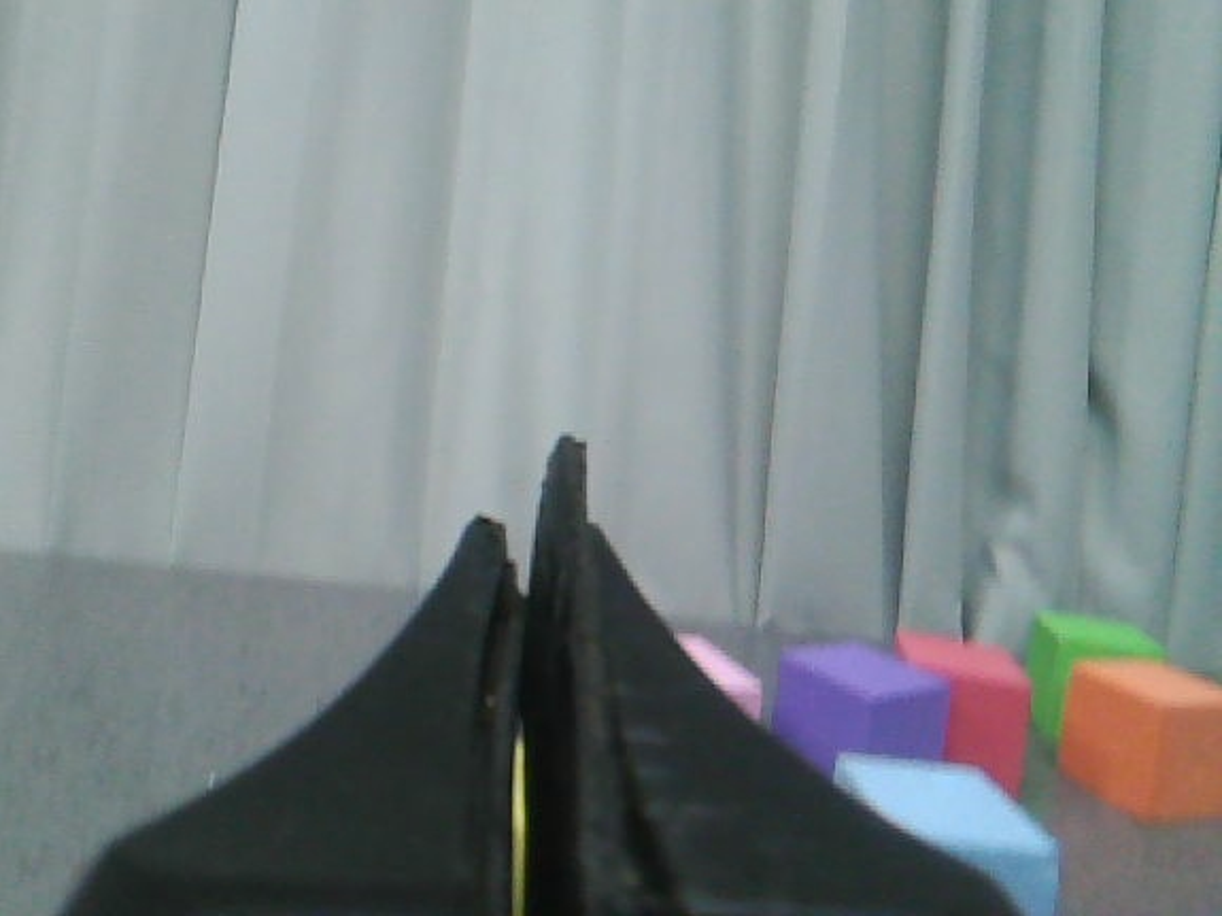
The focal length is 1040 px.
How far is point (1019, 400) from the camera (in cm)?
81.0
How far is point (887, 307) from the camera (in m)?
0.803
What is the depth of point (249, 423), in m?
0.778
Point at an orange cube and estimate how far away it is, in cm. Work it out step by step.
Position in the image: (1144, 719)
Endpoints: (1141, 662), (1141, 819)
Apparent size = 819 - 662 = 157 px
Real size ~ 8.4 cm
Depth = focal length * real size / apparent size = 1040 * 8.4 / 157 = 55.6 cm
